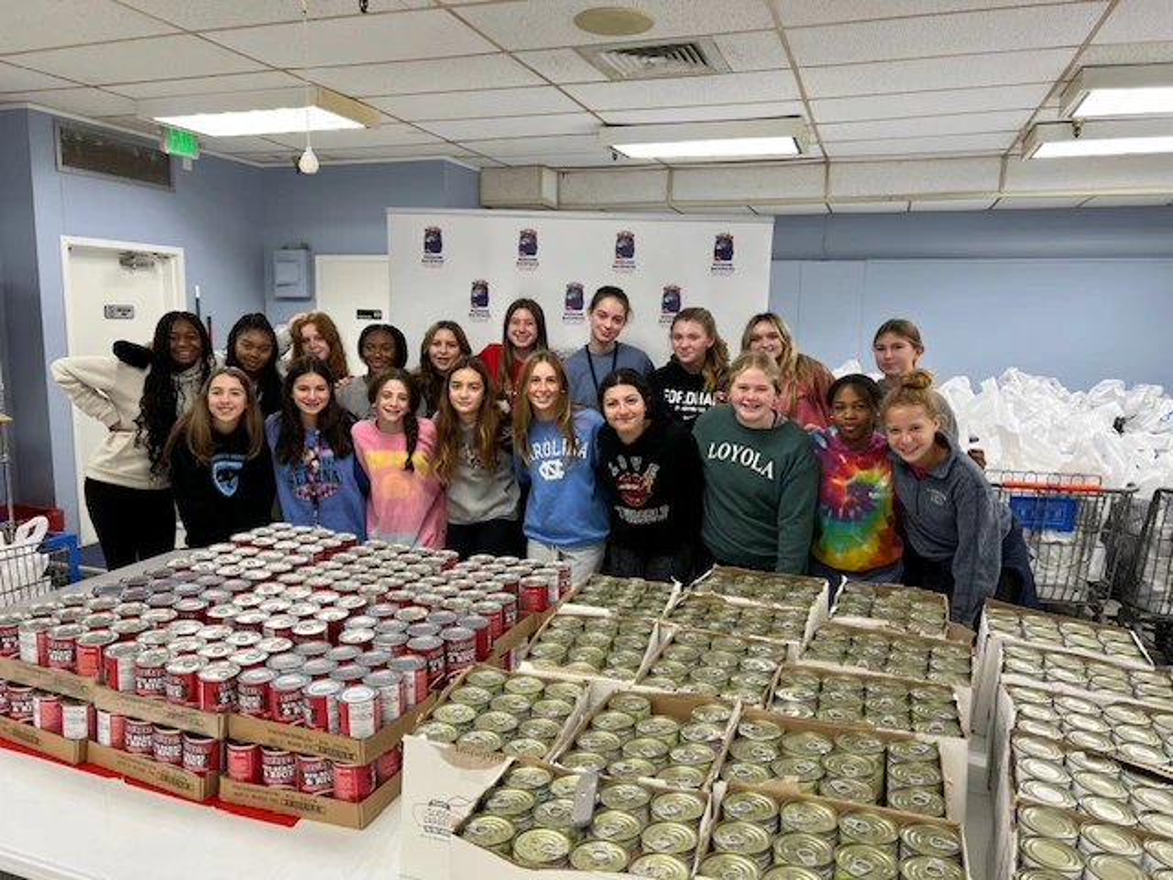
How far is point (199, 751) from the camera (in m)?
1.582
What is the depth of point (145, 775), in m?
1.613
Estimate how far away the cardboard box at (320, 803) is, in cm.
153.8
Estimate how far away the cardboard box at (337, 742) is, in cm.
154.0
